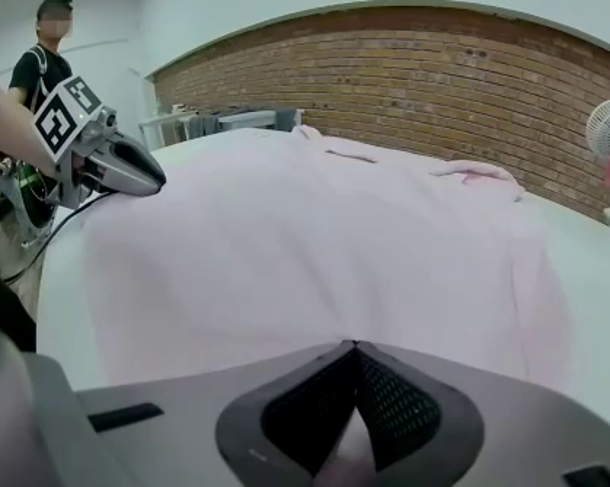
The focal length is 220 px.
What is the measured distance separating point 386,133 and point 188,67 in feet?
8.650

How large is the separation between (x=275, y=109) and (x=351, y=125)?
555mm

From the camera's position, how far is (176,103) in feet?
9.007

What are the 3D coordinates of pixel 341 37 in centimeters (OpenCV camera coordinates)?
(16.4, -134.4, 109.6)

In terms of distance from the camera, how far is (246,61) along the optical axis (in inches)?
65.32

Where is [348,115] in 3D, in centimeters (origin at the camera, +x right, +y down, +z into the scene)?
(27.2, -89.2, 137.0)

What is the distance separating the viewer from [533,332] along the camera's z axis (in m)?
0.103

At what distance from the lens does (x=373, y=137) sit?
4.399 feet

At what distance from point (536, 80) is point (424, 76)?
622mm

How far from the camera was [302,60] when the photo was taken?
135.4 centimetres

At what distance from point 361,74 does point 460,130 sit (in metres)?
0.720

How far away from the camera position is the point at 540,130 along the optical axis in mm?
651

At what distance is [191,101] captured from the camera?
97.32 inches

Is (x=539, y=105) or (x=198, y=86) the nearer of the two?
(x=539, y=105)

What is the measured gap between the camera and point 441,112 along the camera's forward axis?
0.981 metres

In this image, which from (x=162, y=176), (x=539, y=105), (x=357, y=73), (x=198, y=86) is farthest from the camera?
(x=198, y=86)

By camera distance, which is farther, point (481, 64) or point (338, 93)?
point (338, 93)

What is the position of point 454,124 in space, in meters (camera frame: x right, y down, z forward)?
(0.826, -0.695, 0.965)

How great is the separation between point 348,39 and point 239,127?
894 mm

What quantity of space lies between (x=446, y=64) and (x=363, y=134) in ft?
2.261

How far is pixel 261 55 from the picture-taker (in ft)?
5.051

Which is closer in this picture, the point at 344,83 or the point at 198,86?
the point at 344,83

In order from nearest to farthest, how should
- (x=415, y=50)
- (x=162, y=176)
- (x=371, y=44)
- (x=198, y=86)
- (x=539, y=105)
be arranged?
(x=162, y=176) < (x=539, y=105) < (x=415, y=50) < (x=371, y=44) < (x=198, y=86)
